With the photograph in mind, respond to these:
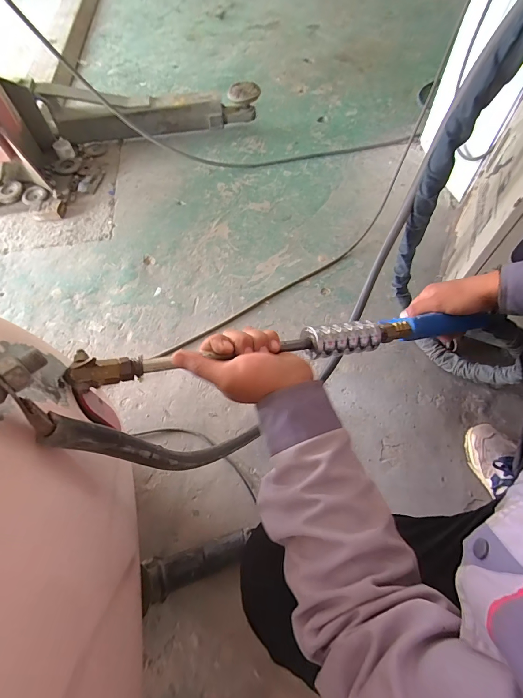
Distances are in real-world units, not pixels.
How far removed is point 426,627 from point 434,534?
212 millimetres

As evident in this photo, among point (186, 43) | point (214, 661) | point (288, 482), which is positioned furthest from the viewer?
point (186, 43)

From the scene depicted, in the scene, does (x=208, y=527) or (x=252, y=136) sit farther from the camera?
(x=252, y=136)

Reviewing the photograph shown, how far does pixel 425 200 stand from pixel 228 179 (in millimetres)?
858

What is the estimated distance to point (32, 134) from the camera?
1293mm

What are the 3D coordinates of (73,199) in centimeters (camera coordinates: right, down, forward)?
(-69.5, -55.3, 124.6)

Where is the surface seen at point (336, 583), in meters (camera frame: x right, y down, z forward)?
(0.058, 0.180, 0.259)

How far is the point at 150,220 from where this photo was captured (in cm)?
117.1

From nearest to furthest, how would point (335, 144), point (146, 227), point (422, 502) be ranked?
point (422, 502) → point (146, 227) → point (335, 144)

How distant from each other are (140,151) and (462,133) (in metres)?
1.28

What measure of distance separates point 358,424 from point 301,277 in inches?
18.34

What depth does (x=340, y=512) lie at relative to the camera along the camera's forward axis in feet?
0.93

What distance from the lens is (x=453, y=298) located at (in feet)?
1.61

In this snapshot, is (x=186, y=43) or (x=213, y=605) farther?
(x=186, y=43)

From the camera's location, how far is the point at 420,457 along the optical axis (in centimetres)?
72.9

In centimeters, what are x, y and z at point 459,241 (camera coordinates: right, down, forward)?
(45.1, -24.4, 76.5)

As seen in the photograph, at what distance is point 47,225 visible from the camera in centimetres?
116.5

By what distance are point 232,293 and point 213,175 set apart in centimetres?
59.6

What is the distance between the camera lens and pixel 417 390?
0.81 meters

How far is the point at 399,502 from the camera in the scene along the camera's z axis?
675 mm

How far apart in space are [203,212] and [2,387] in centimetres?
109.9

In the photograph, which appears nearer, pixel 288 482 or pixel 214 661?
pixel 288 482

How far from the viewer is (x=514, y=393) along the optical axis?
0.79 m
